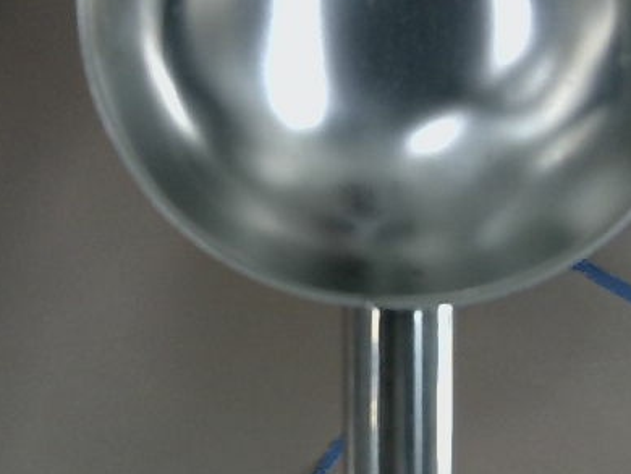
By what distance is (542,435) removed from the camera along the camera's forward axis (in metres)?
0.499

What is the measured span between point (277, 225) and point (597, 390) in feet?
1.372

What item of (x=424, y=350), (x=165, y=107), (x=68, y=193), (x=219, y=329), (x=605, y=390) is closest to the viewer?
(x=424, y=350)

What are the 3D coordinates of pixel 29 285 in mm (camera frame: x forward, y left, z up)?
(399, 151, -25)

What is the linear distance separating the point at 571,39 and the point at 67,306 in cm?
33.8

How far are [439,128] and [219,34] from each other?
42 millimetres

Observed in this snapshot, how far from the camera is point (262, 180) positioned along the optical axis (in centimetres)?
13.0

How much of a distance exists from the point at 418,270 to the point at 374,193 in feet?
0.053

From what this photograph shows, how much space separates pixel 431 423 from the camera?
112 mm

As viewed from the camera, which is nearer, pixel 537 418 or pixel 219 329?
pixel 219 329

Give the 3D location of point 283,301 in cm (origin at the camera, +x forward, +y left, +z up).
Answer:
(42.3, 1.8, -3.6)

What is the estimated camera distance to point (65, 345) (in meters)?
0.419

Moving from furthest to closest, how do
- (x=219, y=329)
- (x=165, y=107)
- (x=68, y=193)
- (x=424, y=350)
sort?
(x=219, y=329) → (x=68, y=193) → (x=165, y=107) → (x=424, y=350)

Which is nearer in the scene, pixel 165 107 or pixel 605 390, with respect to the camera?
pixel 165 107

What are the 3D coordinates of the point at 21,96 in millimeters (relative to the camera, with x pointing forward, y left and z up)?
(350, 137, 66)

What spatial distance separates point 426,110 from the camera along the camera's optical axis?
0.419 ft

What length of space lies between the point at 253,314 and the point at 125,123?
0.987 ft

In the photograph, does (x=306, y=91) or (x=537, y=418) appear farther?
(x=537, y=418)

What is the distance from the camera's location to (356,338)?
0.115 m

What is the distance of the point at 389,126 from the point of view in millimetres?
128

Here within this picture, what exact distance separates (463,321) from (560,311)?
60 millimetres

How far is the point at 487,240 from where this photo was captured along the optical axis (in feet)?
0.408

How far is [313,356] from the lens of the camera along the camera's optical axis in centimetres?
44.4
